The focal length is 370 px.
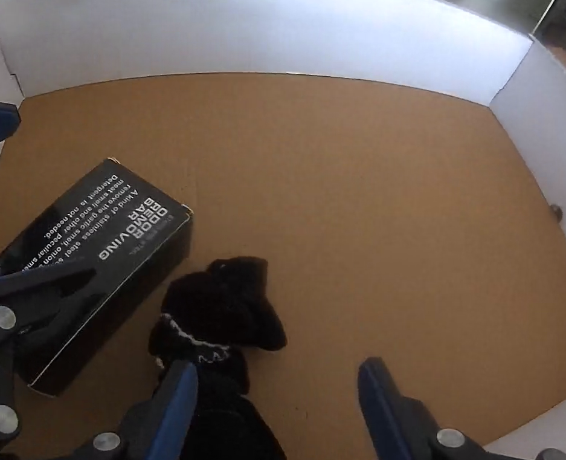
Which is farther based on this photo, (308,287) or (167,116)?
(167,116)

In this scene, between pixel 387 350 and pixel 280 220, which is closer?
pixel 387 350

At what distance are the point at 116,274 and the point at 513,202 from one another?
27.7 cm

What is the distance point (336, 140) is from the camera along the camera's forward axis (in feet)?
0.803

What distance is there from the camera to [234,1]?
0.216 m

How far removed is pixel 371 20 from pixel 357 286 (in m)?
0.199

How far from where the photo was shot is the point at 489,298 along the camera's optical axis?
0.198 metres

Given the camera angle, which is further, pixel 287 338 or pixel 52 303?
pixel 287 338

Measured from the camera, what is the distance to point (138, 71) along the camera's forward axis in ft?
0.804

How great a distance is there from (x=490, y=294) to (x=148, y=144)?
225 millimetres

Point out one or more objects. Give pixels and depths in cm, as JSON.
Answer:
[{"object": "fabric", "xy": [225, 360], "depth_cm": 13.8}, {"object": "wide bare brown floor", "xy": [358, 197], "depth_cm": 21.9}, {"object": "black box", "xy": [128, 237], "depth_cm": 14.8}]

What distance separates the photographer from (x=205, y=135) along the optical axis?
0.222 meters

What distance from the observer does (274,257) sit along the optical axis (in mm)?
184

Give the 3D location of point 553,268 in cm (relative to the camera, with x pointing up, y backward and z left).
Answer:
(-2.2, -22.6, -20.4)

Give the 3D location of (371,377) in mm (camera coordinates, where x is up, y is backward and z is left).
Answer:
(-40, -96, -25)

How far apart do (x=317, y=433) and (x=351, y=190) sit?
138mm

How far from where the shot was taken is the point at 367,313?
17.7 cm

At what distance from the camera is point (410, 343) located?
0.566ft
